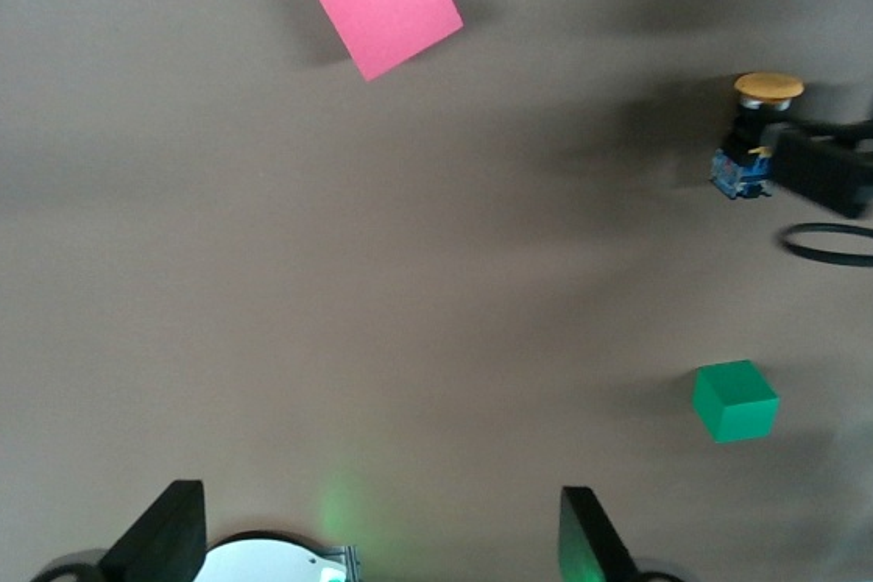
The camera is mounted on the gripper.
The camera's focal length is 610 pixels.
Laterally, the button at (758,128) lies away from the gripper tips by 22.9 cm to the right.
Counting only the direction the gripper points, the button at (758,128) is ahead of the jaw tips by 24.0 cm.
